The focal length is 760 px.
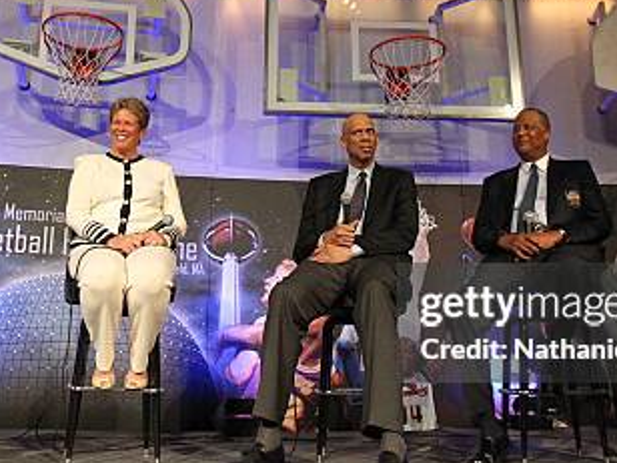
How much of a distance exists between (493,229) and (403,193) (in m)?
0.46

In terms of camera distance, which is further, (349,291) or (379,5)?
(379,5)

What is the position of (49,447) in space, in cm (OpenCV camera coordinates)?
(-109, 90, 322)

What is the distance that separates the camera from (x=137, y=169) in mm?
3212

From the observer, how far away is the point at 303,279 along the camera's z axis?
9.60 ft

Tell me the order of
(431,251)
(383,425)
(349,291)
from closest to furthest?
1. (383,425)
2. (349,291)
3. (431,251)

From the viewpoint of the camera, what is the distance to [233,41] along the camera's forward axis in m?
5.56

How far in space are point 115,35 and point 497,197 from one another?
9.74ft

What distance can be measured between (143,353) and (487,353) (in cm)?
207

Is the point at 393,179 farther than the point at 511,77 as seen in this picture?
No

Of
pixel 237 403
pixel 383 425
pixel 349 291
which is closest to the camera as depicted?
pixel 383 425

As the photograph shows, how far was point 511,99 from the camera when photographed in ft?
16.5

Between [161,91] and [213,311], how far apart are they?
179 centimetres

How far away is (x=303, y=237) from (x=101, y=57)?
7.84 feet

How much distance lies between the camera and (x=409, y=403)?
4.23 meters

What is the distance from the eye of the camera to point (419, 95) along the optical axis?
17.1 feet

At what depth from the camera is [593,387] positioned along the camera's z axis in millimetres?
3206

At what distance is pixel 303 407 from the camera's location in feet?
13.7

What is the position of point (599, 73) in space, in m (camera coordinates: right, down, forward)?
(1.97, -1.07, 5.17)

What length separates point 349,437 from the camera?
3880mm

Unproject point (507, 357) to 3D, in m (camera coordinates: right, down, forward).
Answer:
(0.80, 0.50, 3.14)

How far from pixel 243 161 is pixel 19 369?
2095mm

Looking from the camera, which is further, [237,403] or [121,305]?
[237,403]
